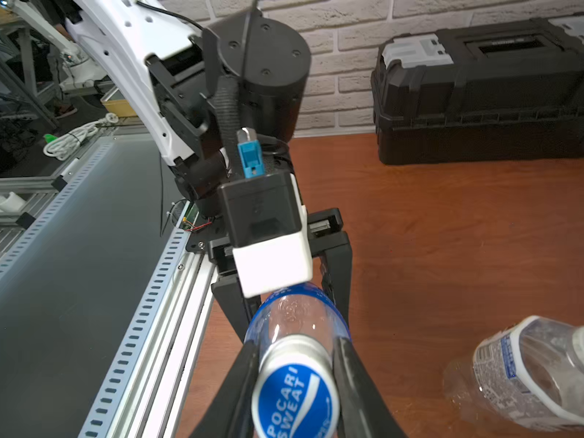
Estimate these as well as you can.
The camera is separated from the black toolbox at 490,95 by four hundred eleven millimetres.
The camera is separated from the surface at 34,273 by four hundred seventy-one millimetres.
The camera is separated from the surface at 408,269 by four hundred nineteen millimetres.
